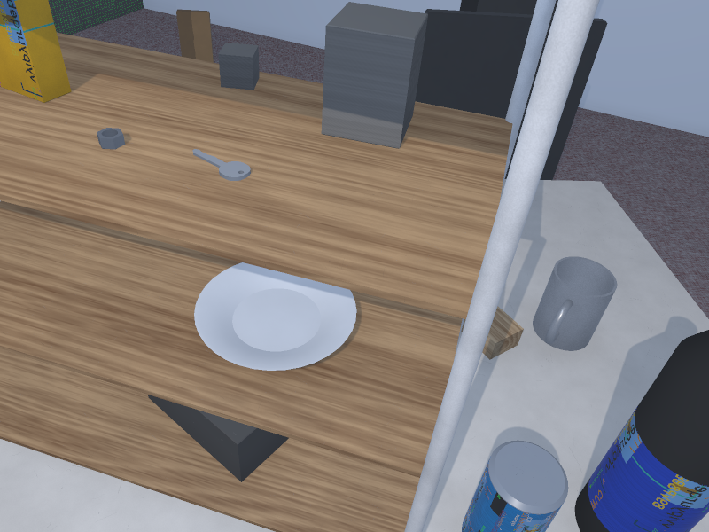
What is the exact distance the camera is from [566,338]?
73.0 centimetres

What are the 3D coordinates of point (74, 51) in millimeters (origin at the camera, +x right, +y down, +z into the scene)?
(-264, -202, 532)

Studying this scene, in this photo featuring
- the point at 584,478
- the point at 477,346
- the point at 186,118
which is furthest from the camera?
the point at 584,478

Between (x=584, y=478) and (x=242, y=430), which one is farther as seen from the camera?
(x=584, y=478)

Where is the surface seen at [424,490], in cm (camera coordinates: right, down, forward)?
(5.1, 16.2, 40.7)

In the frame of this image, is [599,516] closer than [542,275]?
Yes

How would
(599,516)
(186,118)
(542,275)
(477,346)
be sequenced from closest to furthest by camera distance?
(477,346)
(186,118)
(599,516)
(542,275)

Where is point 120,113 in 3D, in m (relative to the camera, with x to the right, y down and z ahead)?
(-0.184, -0.121, 0.445)

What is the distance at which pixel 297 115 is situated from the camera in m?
0.465

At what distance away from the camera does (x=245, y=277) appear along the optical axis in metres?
0.535

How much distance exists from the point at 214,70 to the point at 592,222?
2.360 ft

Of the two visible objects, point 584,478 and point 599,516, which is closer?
point 599,516

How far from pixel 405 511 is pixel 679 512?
23.9cm

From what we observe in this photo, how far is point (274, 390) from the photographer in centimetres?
45.3

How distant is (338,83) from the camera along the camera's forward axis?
1.356ft

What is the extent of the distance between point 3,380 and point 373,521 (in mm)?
441

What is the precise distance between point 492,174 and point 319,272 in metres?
0.172

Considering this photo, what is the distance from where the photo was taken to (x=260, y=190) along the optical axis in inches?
14.80

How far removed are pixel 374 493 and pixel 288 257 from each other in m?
0.341

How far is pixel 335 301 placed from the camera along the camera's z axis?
520 millimetres

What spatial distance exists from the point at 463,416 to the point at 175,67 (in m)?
0.480

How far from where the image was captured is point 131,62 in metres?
0.523

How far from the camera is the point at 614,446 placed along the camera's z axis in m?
0.509
